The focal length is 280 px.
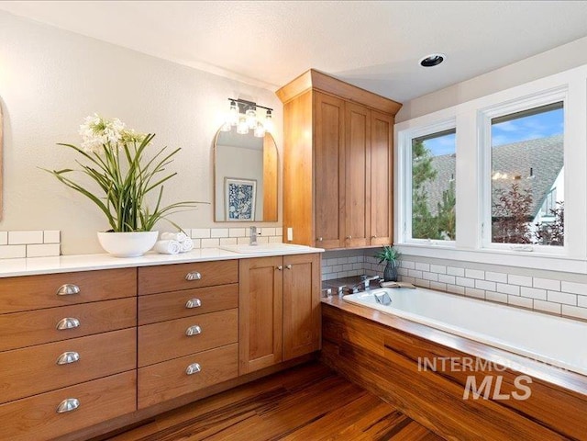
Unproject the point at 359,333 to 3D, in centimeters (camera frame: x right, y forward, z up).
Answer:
(47, 202, -80)

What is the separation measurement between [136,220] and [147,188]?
333 millimetres

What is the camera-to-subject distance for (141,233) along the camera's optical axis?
1734 mm

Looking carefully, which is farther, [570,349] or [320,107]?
[320,107]

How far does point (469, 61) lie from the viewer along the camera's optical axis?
7.25ft

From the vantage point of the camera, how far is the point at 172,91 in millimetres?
2219

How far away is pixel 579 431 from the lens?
3.68ft

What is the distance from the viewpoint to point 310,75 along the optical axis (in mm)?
2357

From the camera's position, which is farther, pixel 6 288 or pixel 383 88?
pixel 383 88

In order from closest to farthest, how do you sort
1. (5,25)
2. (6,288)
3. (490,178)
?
(6,288) → (5,25) → (490,178)

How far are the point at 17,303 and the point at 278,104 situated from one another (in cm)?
237

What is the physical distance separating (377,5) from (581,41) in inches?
58.3

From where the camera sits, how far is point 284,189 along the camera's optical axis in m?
2.76

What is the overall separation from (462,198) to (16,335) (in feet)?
10.2

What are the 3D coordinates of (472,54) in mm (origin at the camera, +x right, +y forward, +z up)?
(1336, 2121, 1233)

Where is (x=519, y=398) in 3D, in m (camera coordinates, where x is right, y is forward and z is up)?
(1.03, 1.29, -0.81)

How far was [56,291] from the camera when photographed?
138cm

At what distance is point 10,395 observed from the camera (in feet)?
4.21

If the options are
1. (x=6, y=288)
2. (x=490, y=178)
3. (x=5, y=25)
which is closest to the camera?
(x=6, y=288)

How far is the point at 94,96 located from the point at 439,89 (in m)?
2.86

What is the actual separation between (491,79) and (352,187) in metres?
1.42

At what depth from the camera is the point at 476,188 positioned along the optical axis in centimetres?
244
